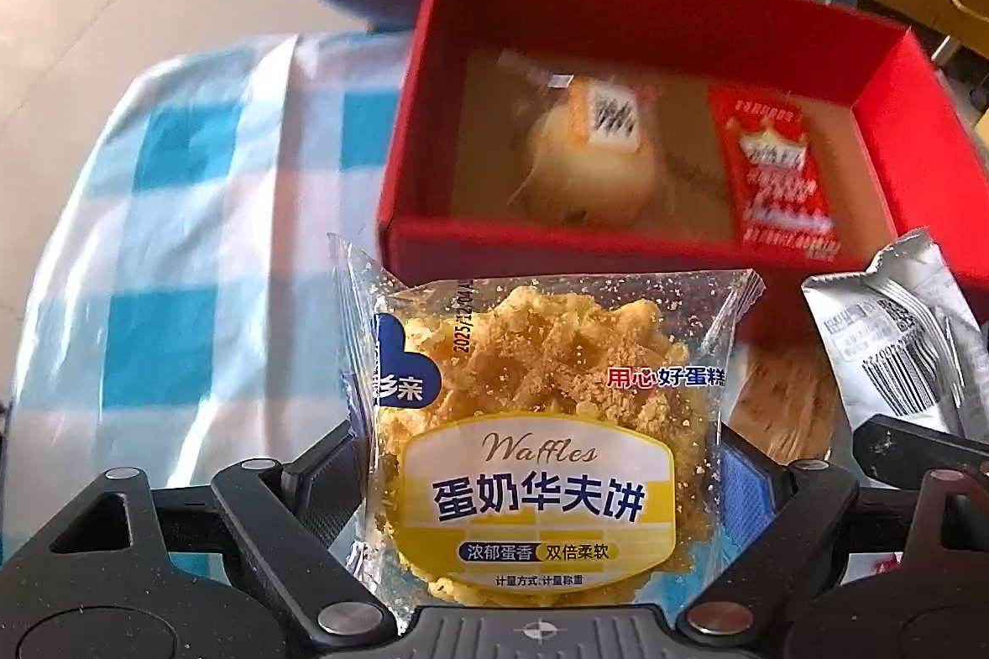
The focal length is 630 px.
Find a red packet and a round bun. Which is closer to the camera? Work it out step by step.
Red packet: at (780, 175), depth ≈ 30.8 cm
Round bun: at (591, 159), depth ≈ 25.1 cm
Compare the depths: 25.1 < 30.8
Closer to the camera: round bun
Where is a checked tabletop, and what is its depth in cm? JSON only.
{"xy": [188, 226], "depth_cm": 25.6}
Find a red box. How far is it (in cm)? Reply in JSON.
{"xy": [952, 159], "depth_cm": 28.2}
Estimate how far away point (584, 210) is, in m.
0.256
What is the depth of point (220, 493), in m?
0.083
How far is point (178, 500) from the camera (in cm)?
8.4
